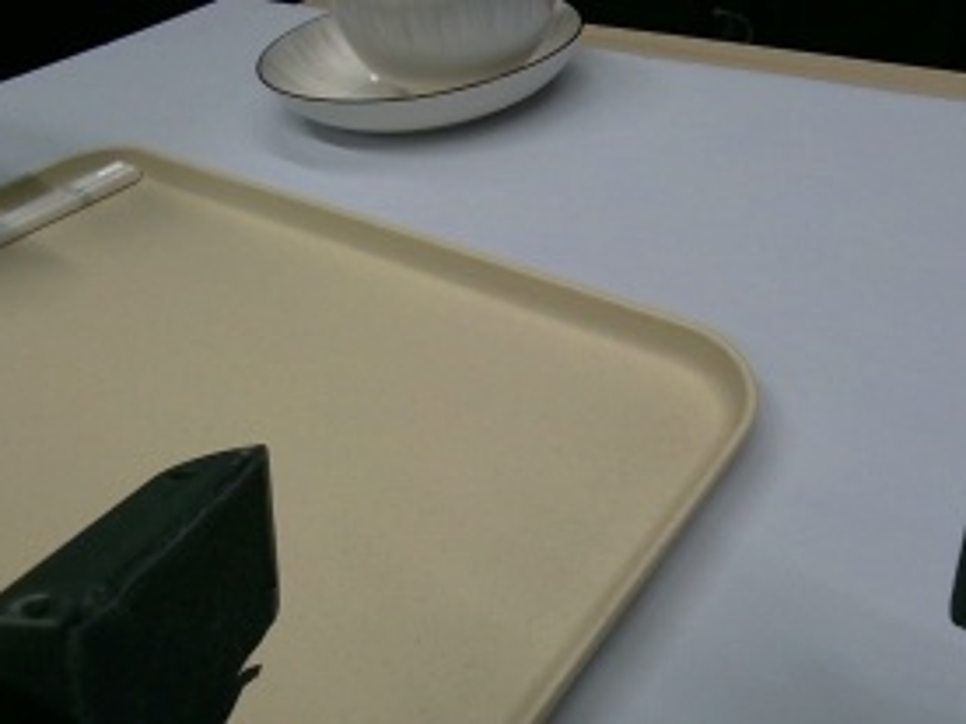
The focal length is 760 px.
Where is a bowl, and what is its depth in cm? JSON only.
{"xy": [428, 43], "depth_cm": 37.5}
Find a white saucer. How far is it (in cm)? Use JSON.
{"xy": [309, 68], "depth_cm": 42.9}
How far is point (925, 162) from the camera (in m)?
0.326
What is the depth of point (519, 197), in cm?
33.9
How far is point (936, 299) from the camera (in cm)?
26.2
